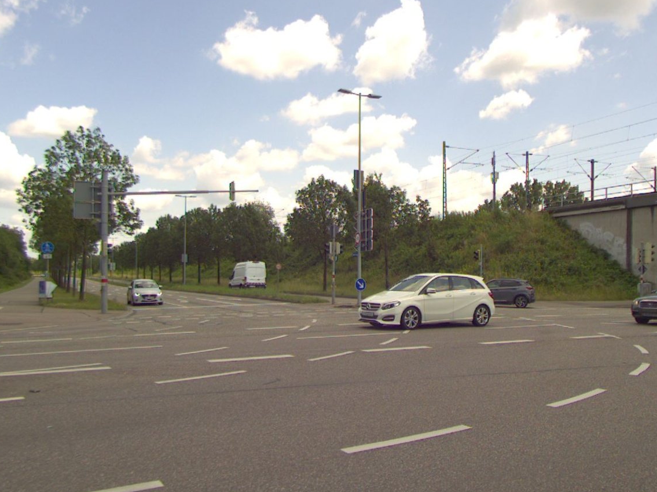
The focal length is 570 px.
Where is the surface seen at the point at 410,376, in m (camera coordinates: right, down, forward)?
(1.12, 1.71, 7.72)

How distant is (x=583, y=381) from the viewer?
756cm

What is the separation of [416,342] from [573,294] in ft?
93.2

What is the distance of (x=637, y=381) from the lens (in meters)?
7.64

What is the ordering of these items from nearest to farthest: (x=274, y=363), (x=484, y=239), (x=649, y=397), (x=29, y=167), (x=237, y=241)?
(x=649, y=397)
(x=274, y=363)
(x=29, y=167)
(x=484, y=239)
(x=237, y=241)

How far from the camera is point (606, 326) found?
15609mm

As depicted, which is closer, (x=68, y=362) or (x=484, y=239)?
(x=68, y=362)

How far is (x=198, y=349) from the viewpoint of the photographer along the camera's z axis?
1043cm

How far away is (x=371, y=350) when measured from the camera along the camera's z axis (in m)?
10.1

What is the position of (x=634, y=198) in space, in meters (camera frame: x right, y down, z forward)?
(21.60, -3.22, 40.17)

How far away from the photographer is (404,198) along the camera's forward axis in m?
43.5

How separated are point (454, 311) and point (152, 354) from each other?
9678mm

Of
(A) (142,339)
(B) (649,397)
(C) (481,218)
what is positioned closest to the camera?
(B) (649,397)

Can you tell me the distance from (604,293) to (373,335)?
28837 millimetres

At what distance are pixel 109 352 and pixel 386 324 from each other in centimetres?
828

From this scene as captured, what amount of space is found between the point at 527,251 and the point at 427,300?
28.6 meters

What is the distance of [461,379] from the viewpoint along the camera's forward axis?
751 centimetres

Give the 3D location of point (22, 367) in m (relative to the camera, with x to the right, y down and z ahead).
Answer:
(-4.34, 1.66, 8.08)

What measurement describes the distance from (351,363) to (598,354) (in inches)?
186

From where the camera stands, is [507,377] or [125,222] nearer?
[507,377]

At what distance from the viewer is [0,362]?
8788mm

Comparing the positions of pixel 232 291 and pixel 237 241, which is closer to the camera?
pixel 232 291

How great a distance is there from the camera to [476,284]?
17360mm
